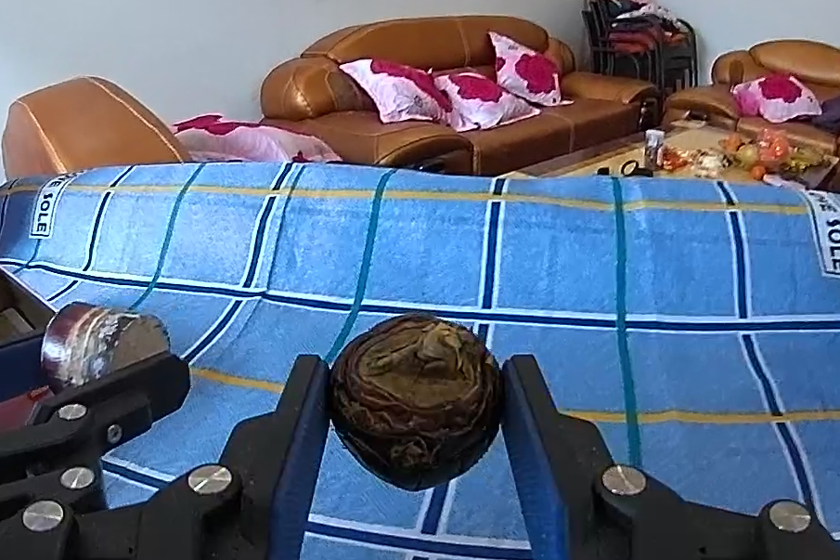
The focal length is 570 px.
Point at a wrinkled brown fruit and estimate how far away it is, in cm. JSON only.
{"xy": [415, 401], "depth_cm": 10.7}
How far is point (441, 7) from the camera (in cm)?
317.7
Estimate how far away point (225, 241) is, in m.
0.38
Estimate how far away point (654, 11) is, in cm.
341.0
